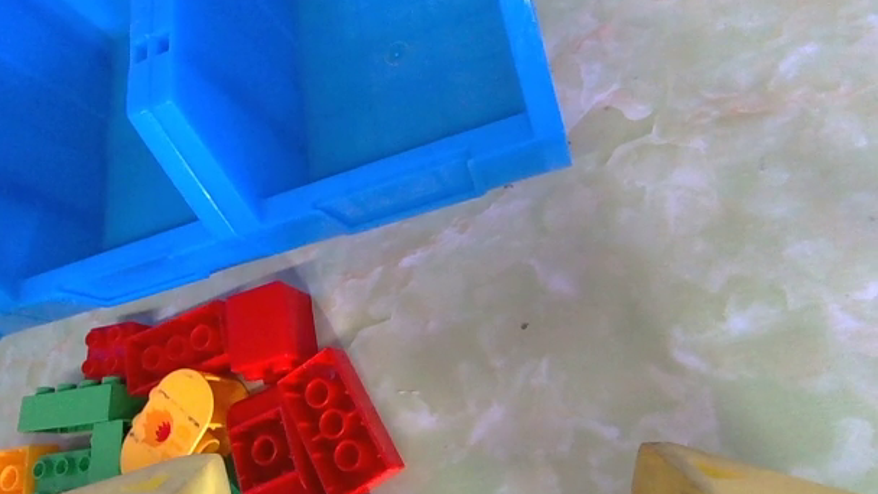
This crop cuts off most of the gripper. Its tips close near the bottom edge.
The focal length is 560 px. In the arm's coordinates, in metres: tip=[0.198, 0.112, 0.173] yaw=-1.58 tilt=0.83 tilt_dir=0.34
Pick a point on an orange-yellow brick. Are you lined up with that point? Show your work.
Orange-yellow brick: at (9, 468)
Going straight down, the gripper lands at: (565, 459)
Offset right in the picture ~ -0.301 m
Offset up in the picture ~ -0.003 m
Picture right, in the arm's axes = (cos(yaw), sin(yaw)) = (cos(-1.58), sin(-1.58)) = (-0.009, -1.000)
Picture up, in the arm's axes = (-sin(yaw), cos(yaw)) = (1.000, -0.009)
Move = offset right * picture right + offset up * picture up = -0.301 * (-0.009, -1.000) + (-0.003) * (1.000, -0.009) = (0.000, 0.301) m
Target = tip + move = (0.198, 0.112) + (0.000, 0.301) = (0.198, 0.413) m
Length of the move = sqrt(0.000**2 + 0.301**2) = 0.301 m
Lined up (within 0.02 m)? 0.301 >= 0.02, so no
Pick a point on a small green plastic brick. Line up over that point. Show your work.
Small green plastic brick: at (71, 408)
Going straight down, the gripper lands at: (565, 459)
Offset right in the picture ~ -0.248 m
Offset up in the picture ~ 0.028 m
Picture right, in the arm's axes = (cos(yaw), sin(yaw)) = (cos(-1.58), sin(-1.58)) = (-0.009, -1.000)
Picture up, in the arm's axes = (-sin(yaw), cos(yaw)) = (1.000, -0.009)
Move = offset right * picture right + offset up * picture up = -0.248 * (-0.009, -1.000) + 0.028 * (1.000, -0.009) = (0.030, 0.248) m
Target = tip + move = (0.198, 0.112) + (0.030, 0.248) = (0.228, 0.360) m
Length of the move = sqrt(0.030**2 + 0.248**2) = 0.250 m
Lined up to begin with (within 0.02 m)? 0.250 >= 0.02, so no
